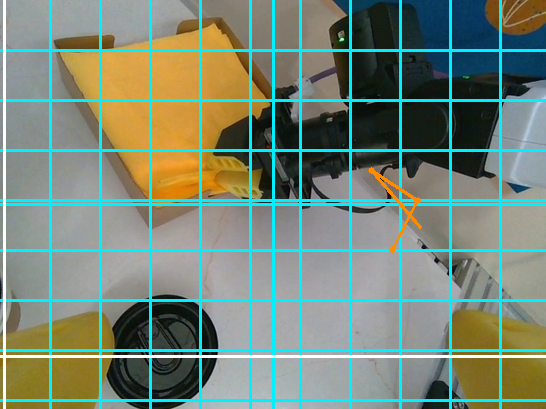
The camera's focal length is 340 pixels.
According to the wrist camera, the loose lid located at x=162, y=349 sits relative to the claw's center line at 16.7 centimeters down.
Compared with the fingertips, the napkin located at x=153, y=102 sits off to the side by 13.7 centimeters left.
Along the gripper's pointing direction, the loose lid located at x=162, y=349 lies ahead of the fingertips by 13.6 centimeters.
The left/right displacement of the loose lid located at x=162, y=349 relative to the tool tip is 9.9 centimeters left.
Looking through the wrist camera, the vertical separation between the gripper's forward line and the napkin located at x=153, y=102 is 1.3 centimeters up.
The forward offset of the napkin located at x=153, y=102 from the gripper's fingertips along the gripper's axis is 31.3 centimeters.
